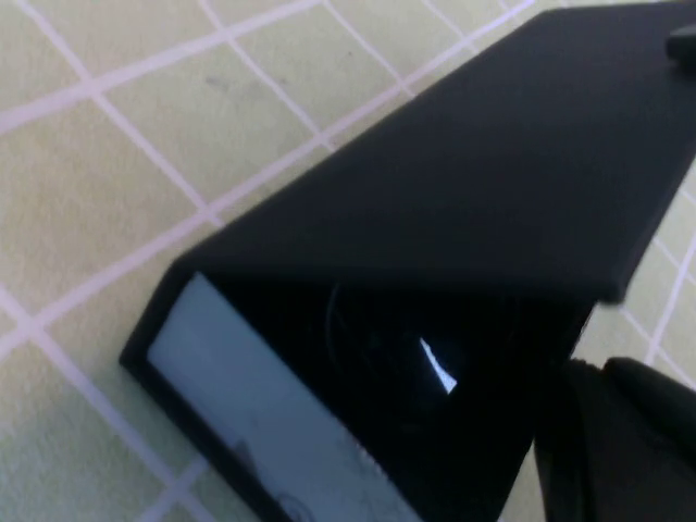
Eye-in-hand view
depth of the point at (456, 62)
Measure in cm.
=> 24.1 centimeters.
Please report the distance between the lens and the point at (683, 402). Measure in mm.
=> 94 millimeters.
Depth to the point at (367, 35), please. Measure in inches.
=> 8.7 inches.
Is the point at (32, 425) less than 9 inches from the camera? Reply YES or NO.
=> YES.
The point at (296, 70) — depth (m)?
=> 0.195 meters.
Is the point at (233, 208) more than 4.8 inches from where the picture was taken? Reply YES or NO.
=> YES.
